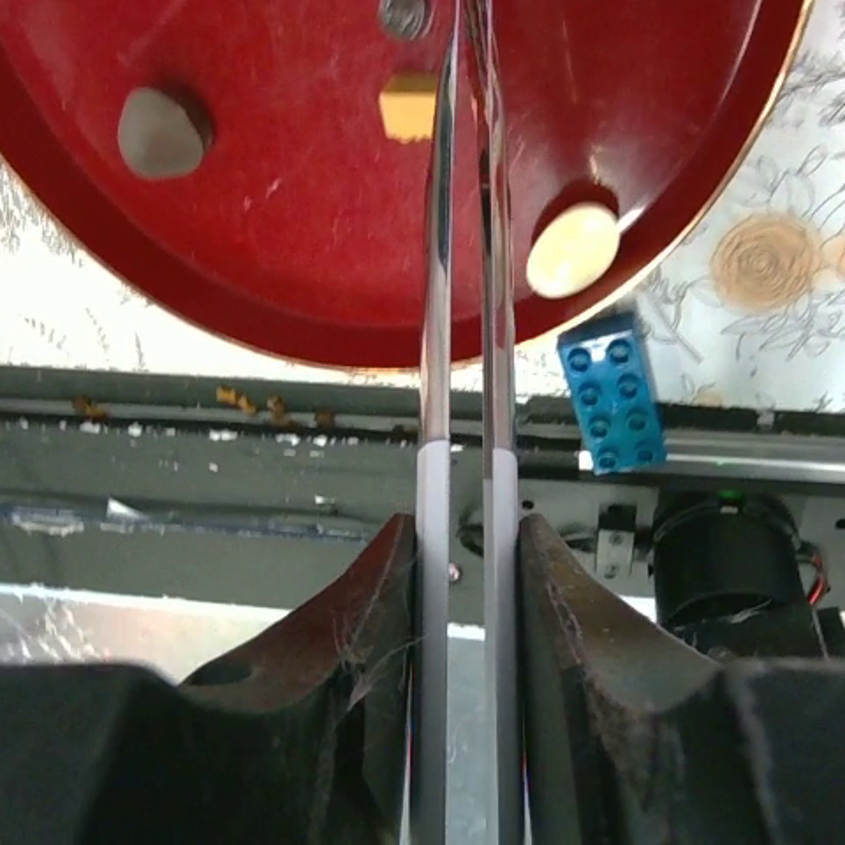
> Determine if the end effector, advanced 9 centimetres along its pointing direction, would still be short of the round red plate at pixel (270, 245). Write 1 for yes and 0 for no.
1
> Estimate how far the round red plate sits to the left or right of the gripper tips. (in centimeters)
8.4 left
